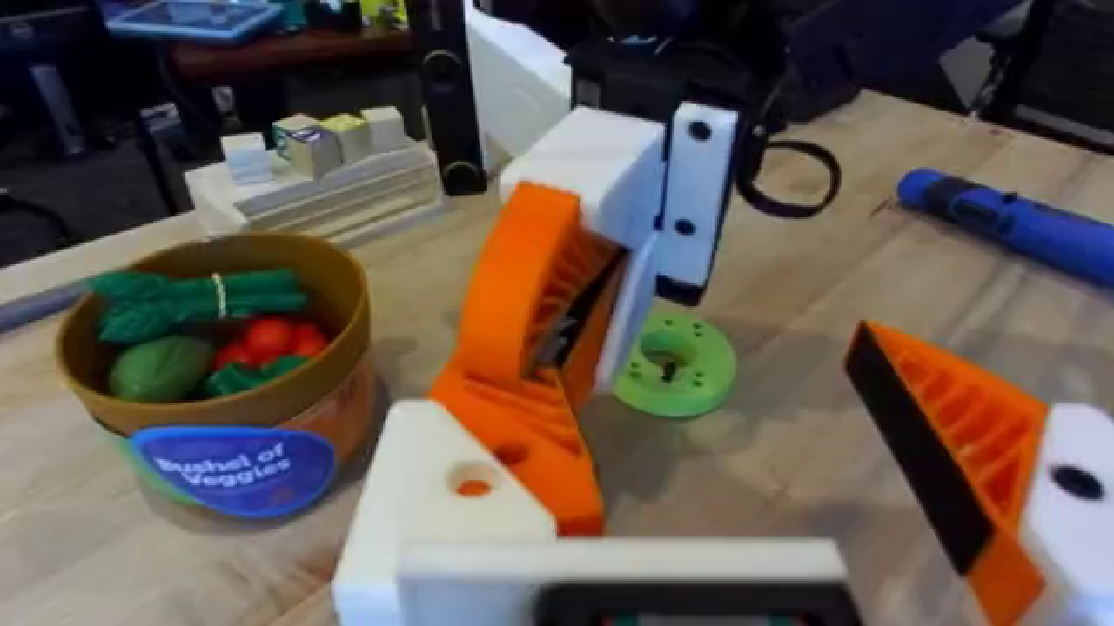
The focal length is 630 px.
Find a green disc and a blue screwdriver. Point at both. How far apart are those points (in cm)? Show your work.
Green disc: pixel (674, 379), depth ≈ 39.0 cm
Blue screwdriver: pixel (1046, 233), depth ≈ 52.3 cm
Difference across the image ≈ 35.0 cm
Depth difference = 52.3 − 39.0 = 13.3 cm
Total distance = √(difference across the image² + depth difference²) = √(35.0² + 13.3²) = 37.4 cm
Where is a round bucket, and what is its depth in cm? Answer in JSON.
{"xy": [241, 452], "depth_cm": 27.6}
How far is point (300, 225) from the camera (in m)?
0.51
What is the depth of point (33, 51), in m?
2.39
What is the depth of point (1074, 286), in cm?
51.8
